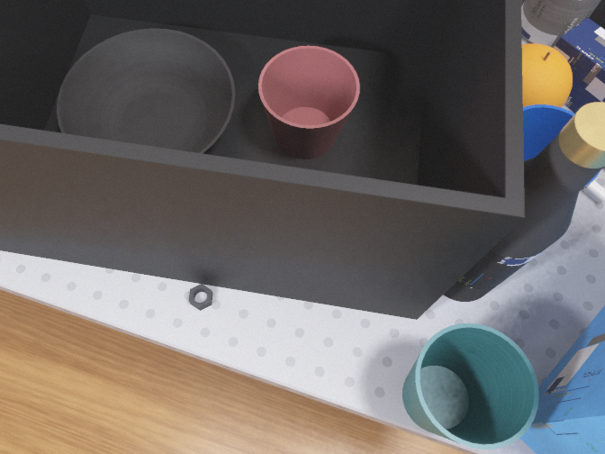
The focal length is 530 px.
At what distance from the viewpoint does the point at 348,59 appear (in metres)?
0.577

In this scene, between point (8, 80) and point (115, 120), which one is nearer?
point (8, 80)

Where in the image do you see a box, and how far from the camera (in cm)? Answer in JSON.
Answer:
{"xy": [600, 66], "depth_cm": 50.9}

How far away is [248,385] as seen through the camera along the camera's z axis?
3.738 feet

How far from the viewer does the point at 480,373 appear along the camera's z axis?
41.8cm

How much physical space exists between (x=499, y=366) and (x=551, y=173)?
15.7 centimetres

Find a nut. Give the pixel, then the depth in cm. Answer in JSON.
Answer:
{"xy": [197, 290], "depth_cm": 46.3}

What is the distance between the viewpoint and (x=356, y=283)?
40.3 cm

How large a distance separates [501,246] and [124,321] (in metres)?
0.314

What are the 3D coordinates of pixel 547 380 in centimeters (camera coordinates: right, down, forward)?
(20.1, 12.6, 44.5)

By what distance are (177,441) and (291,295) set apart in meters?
0.780

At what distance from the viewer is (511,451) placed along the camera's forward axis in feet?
1.414

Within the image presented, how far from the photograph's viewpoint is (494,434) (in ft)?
1.197

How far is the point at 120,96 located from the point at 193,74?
0.080 metres

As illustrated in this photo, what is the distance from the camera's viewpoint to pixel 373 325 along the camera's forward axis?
1.528ft

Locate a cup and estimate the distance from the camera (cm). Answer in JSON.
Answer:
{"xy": [308, 98], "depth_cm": 53.6}

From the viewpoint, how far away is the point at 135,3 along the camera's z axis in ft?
1.850

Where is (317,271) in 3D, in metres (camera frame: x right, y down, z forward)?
(0.011, 0.033, 0.392)
